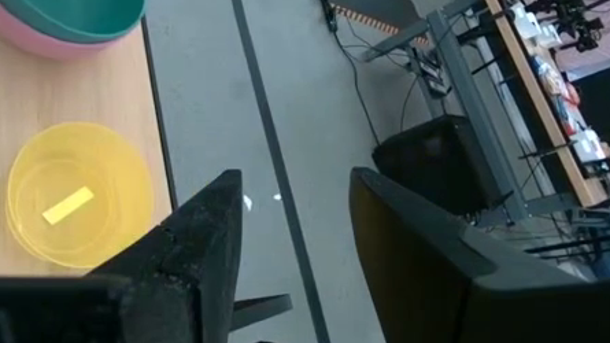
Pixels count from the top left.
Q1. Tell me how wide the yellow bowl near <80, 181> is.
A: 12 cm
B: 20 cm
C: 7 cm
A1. A

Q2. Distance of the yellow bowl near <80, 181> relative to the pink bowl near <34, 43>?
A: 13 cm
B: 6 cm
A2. A

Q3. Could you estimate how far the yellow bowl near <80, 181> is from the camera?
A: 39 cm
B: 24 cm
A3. A

